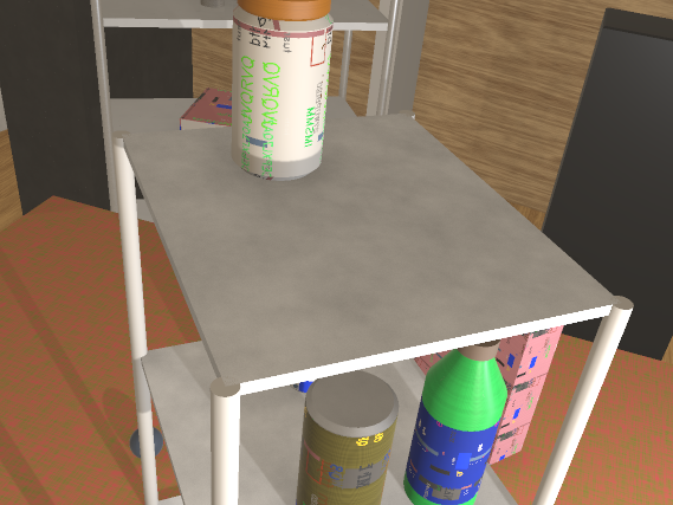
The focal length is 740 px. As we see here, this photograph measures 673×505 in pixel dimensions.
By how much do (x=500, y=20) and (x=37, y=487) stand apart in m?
2.382

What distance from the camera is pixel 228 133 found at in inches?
24.14

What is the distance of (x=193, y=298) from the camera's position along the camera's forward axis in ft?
1.392

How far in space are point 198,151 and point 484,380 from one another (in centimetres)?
27.6

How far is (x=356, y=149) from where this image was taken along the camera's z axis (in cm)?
61.0

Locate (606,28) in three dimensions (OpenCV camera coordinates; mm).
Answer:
(553, -458, 1532)

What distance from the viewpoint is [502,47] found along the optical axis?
277.5cm

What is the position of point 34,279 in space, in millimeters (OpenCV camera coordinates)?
(-473, 43, 1179)

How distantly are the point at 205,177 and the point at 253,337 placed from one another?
0.183 m

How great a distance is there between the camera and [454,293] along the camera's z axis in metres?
0.452

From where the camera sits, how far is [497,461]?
3.096 ft

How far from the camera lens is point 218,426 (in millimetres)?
373

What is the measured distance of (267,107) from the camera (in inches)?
20.29
